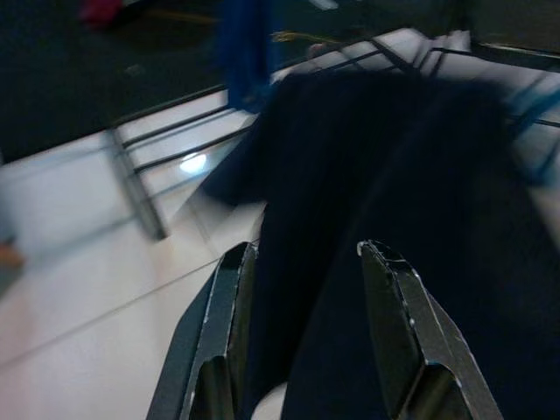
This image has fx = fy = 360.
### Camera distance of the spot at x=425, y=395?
I'd say 6.8 centimeters.

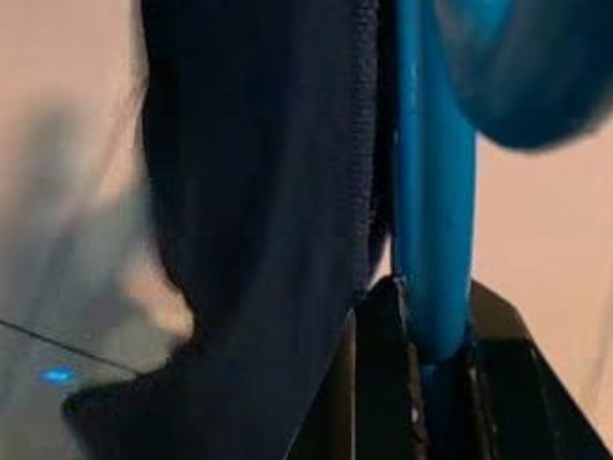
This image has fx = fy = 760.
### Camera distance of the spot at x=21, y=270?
I'd say 70.4 centimeters.

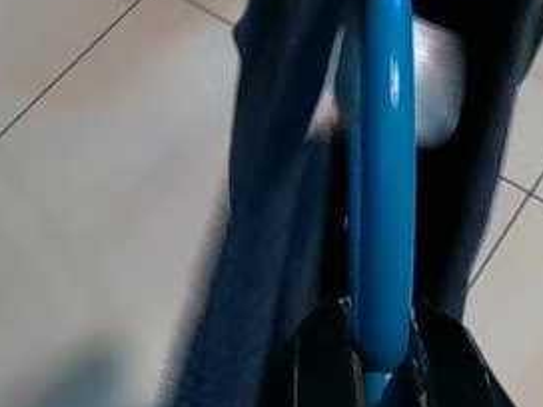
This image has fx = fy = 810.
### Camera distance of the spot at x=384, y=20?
I'd say 8.4 centimeters.

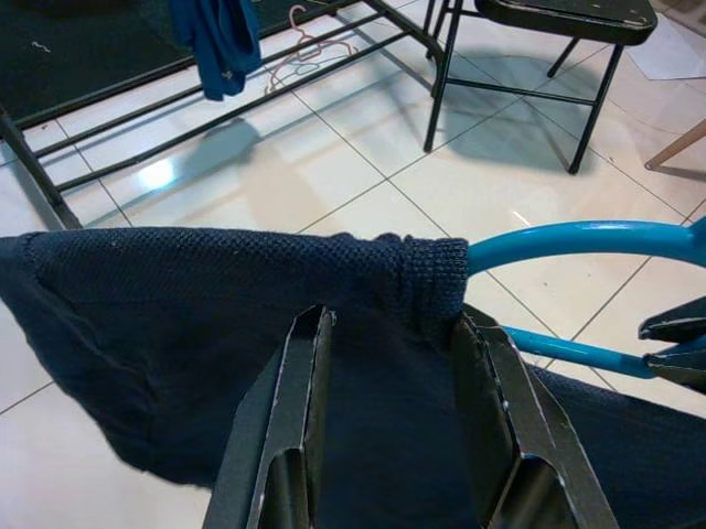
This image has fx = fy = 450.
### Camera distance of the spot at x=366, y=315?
I'd say 11.0 centimeters.

